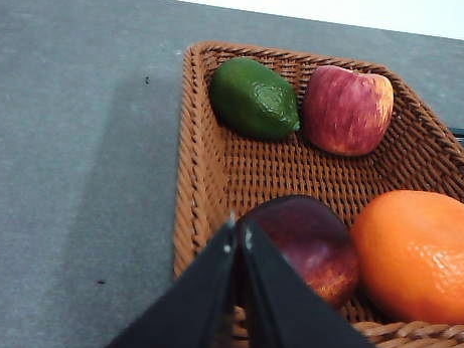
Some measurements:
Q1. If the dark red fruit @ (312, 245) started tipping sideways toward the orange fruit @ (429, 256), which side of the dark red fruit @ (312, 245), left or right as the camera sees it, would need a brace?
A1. right

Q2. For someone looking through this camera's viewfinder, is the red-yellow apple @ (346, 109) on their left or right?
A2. right

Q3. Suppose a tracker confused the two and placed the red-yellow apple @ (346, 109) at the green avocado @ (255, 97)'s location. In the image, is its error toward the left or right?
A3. left

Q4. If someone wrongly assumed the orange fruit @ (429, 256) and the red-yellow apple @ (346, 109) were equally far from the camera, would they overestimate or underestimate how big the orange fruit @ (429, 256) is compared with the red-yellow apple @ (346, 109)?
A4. overestimate

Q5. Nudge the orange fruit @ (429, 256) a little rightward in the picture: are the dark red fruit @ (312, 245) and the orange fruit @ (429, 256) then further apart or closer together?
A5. further apart

